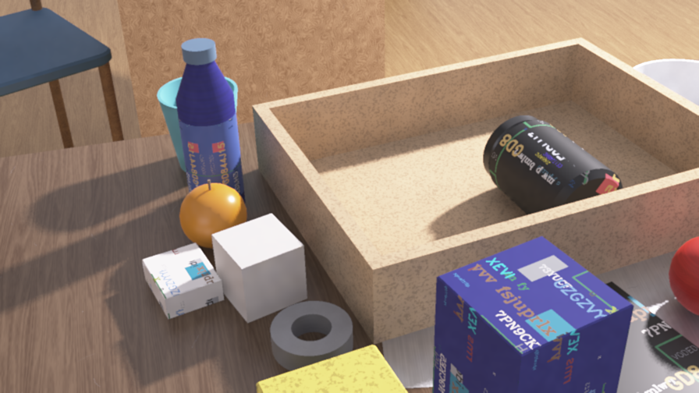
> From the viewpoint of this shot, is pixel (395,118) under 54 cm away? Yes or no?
No
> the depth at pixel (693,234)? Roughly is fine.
78 cm
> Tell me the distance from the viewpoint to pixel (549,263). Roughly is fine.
45 cm
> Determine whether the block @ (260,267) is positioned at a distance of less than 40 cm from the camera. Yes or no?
No
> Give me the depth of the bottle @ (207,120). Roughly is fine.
79 cm
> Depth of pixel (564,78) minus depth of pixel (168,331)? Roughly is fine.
30 cm
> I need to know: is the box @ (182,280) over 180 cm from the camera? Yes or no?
No
